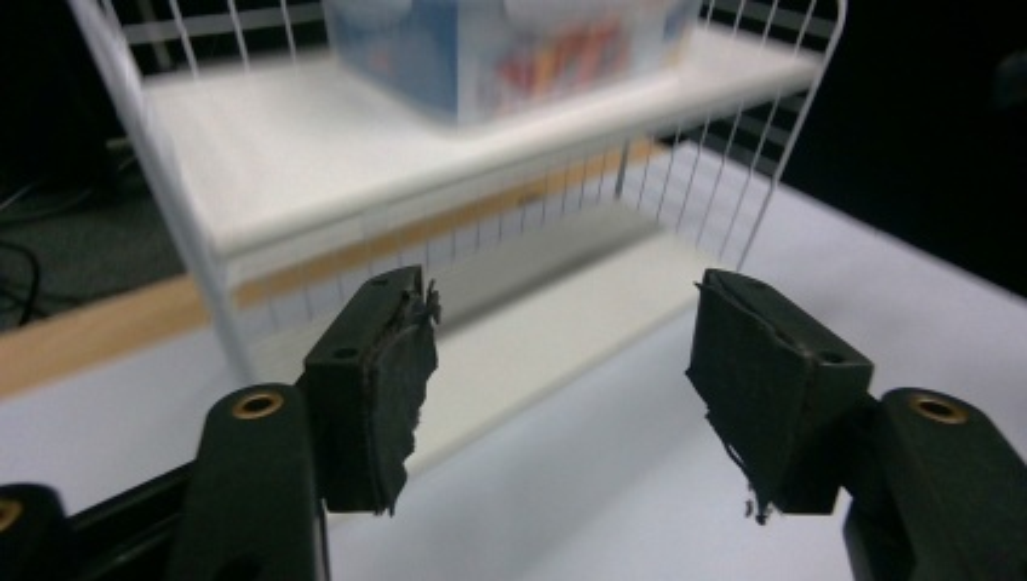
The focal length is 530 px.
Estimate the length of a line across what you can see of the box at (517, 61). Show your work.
True span ~ 18.1 cm
Edge pixels: (345, 61), (672, 61)
Span in pixels = 672 - 345 = 327 px
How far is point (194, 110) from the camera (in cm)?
24.1
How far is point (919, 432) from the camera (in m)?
0.062
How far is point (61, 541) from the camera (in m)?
0.053
